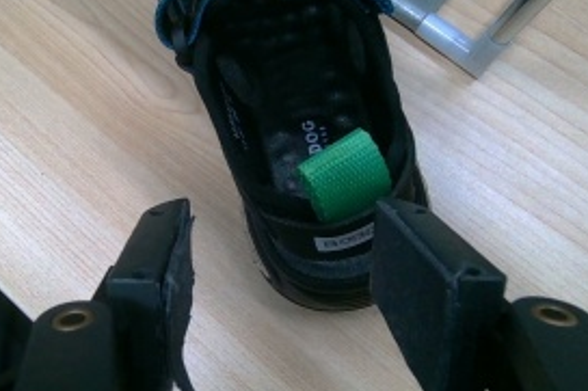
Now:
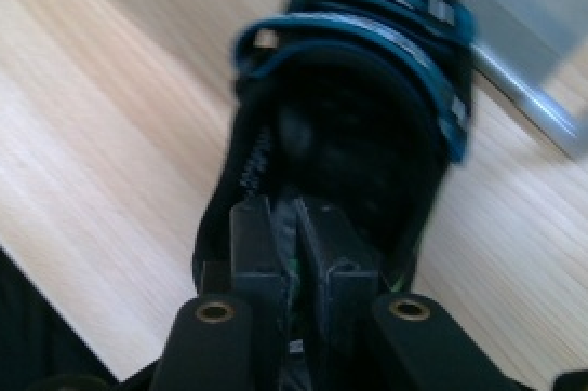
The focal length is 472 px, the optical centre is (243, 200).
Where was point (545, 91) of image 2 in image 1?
[440, 17]
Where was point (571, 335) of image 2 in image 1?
[499, 244]
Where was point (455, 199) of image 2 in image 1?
hidden
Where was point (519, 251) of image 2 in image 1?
[438, 169]
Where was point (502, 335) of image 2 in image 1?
hidden
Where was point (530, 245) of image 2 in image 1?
[447, 162]
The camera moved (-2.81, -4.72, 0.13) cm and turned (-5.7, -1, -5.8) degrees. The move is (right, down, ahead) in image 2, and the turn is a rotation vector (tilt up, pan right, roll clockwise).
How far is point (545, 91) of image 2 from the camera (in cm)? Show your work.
Same point in image 1: (440, 17)
Lens distortion: small
With the camera's turn undone = (440, 17) rotated by (5.7, 1, 5.8) degrees = (479, -18)
Shift in y = -18 − 91 = -109 px
Pixels from centre = -18 − 200 = -218 px
Depth = (focal length × move down − pixels from centre × move ahead) ÷ shift = (472 × (-4.72) − (-218) × 0.13) ÷ (-109) = (-2227.84 − (-28.34)) ÷ (-109) = -2199.5 ÷ (-109) = 20.2 cm
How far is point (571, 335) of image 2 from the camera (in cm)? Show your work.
Same point in image 1: (499, 244)
Lens distortion: small
With the camera's turn undone = (499, 244) rotated by (5.7, 1, 5.8) degrees = (504, 223)
Shift in y = 223 − 335 = -112 px
Pixels from centre = 223 − 200 = 23 px
Depth = (focal length × move down − pixels from centre × move ahead) ÷ shift = (472 × (-4.72) − 23 × 0.13) ÷ (-112) = (-2227.84 − 2.99) ÷ (-112) = -2230.83 ÷ (-112) = 19.9 cm
